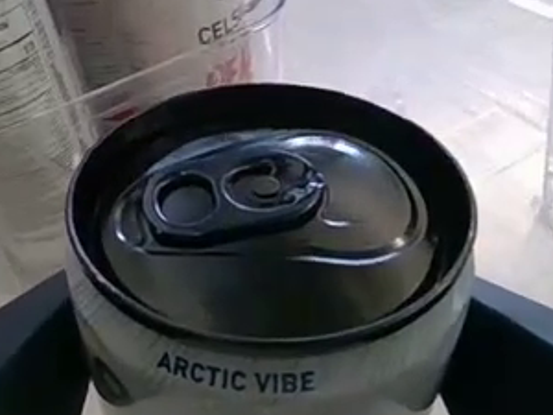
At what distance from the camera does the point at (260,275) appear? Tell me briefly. Seen from the camera, the point at (260,275) lies at a depth of 7.4 cm.
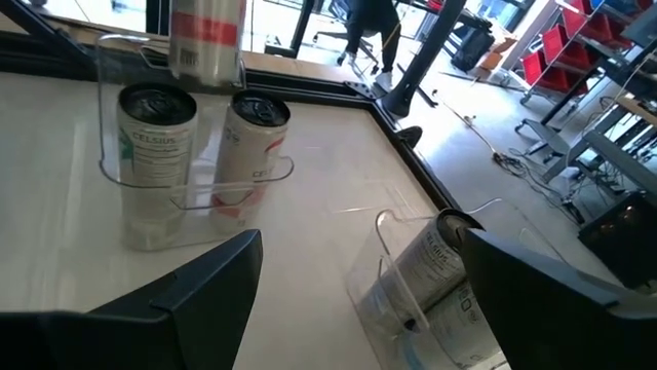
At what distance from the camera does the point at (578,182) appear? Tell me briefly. Seen from the camera, the point at (578,182) lies at a depth of 308.5 cm.
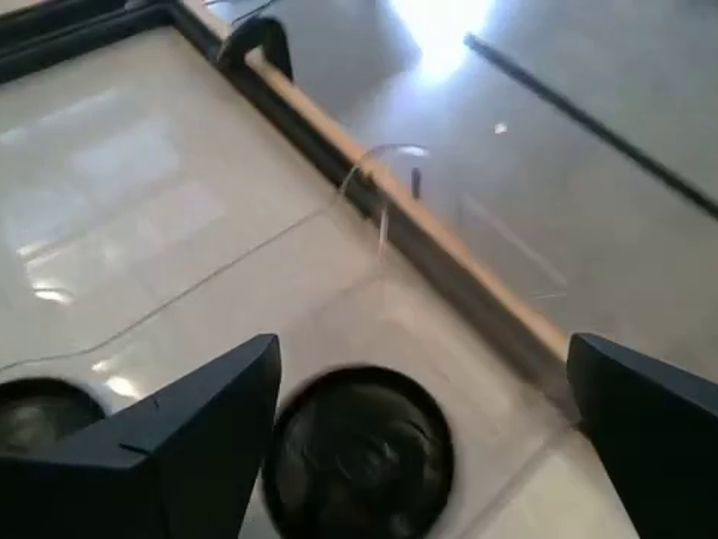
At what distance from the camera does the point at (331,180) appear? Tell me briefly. Seen from the camera, the point at (331,180) lies at a depth of 39.6 cm.
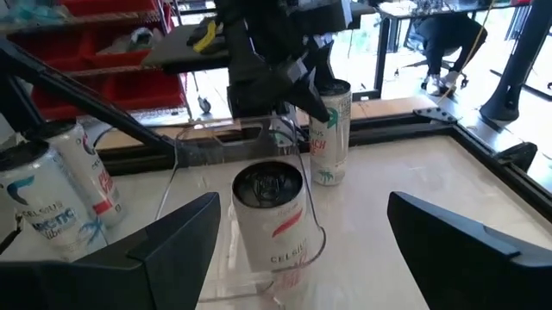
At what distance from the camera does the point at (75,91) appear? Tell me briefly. Seen from the camera, the point at (75,91) lies at a depth of 43.0 cm.
